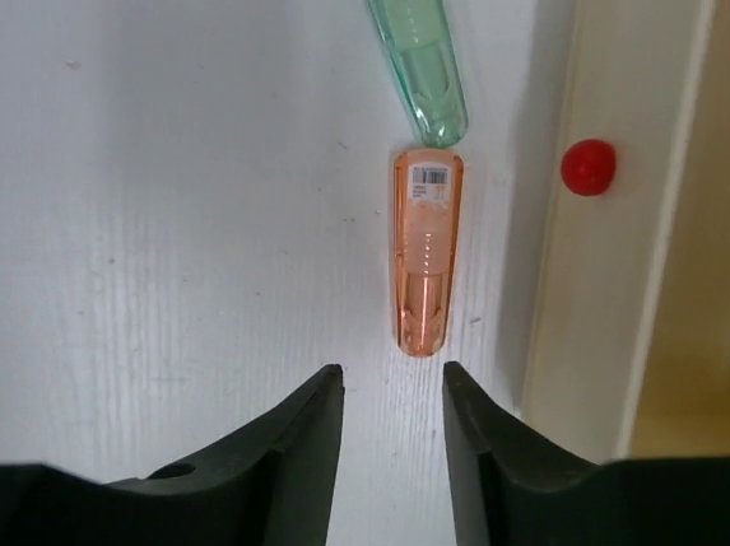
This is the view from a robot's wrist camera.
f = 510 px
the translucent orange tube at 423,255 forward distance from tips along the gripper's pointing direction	60 mm
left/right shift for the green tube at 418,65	9 mm right
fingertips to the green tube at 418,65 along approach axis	110 mm
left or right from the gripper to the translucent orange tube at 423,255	right
